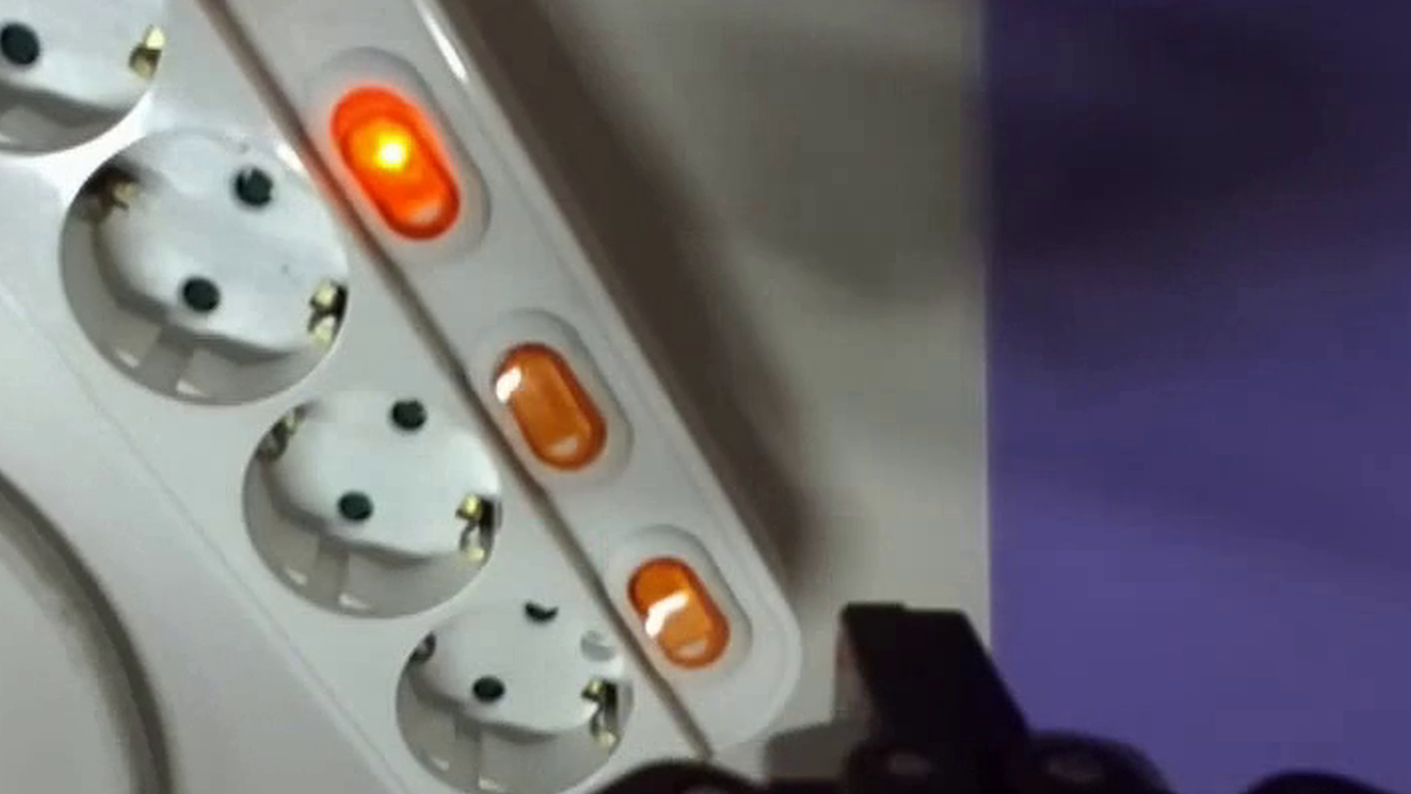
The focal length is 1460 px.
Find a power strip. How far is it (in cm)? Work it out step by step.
Position in the image: (104, 8)
Opposite edges: (74, 371), (469, 60)
Span in the image = √((469 - 74)² + (371 - 60)²) = 503 px
True span ≈ 7.3 cm
Distance from the camera = focal length · true span / span in the image = 1460 · 7.3 / 503 = 21.2 cm
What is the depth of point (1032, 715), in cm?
30.2
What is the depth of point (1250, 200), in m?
0.255
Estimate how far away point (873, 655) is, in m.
0.155
